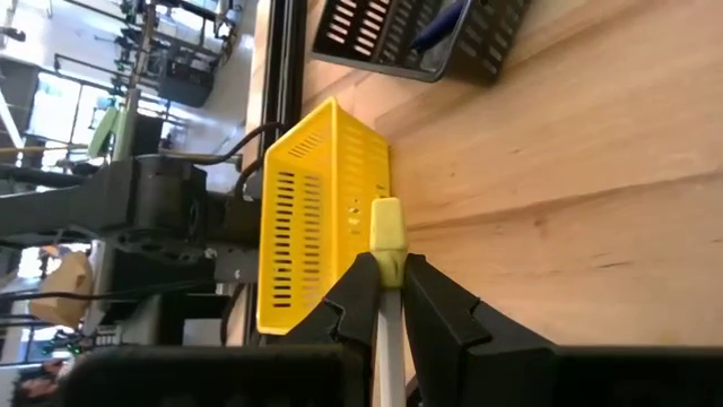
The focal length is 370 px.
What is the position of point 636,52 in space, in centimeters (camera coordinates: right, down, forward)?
(11.9, -6.5, 15.5)

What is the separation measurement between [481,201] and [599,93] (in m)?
0.076

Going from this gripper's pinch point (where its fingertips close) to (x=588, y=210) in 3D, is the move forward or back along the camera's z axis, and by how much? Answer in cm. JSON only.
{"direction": "forward", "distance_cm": 5.2}

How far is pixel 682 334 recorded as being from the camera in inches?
5.15

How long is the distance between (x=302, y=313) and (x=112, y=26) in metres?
4.843

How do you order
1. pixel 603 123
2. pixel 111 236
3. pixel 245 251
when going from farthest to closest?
1. pixel 245 251
2. pixel 111 236
3. pixel 603 123

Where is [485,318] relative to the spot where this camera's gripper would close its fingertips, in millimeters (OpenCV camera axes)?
(13, 2, -42)

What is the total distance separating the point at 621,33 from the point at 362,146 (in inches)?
5.94

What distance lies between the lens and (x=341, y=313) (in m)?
0.069

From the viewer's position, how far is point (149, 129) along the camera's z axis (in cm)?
78.9

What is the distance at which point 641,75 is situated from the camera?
15.3 centimetres

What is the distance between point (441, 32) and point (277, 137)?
9.22 inches

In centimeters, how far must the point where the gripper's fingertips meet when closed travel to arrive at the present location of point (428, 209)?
13.5

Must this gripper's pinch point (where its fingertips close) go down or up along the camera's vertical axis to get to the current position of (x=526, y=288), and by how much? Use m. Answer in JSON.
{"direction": "down", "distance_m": 0.022}

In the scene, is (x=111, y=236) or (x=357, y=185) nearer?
(x=357, y=185)

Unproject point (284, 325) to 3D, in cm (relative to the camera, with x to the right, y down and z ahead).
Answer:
(-5.4, 8.8, 27.0)

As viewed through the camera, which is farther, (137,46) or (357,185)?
(137,46)

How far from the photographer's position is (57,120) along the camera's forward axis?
3950 mm

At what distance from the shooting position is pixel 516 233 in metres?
0.188

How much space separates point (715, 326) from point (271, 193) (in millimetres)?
277

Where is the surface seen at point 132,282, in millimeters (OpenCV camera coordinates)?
(-406, 137, 658)

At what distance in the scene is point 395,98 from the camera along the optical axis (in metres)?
0.282

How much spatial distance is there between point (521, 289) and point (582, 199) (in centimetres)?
5.2

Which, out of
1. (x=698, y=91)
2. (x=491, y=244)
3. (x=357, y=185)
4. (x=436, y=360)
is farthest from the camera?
(x=357, y=185)

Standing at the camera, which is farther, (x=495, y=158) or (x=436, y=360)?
(x=495, y=158)

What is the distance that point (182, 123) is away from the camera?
4.495 metres

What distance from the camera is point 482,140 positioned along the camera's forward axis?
0.697 ft
